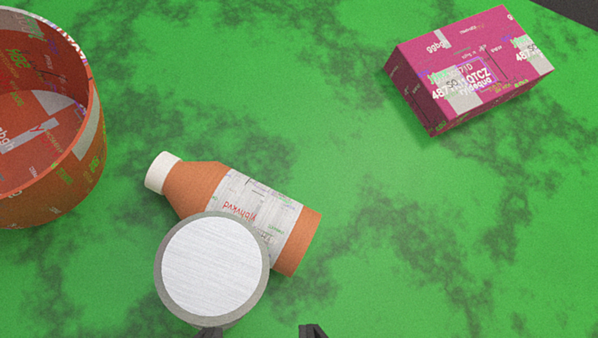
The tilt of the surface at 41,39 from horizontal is 85 deg.
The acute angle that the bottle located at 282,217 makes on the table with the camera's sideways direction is 25 deg.
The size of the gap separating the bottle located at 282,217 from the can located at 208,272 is 0.5 cm.
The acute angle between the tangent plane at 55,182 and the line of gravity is 5 deg.
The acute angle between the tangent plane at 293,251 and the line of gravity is 59 deg.
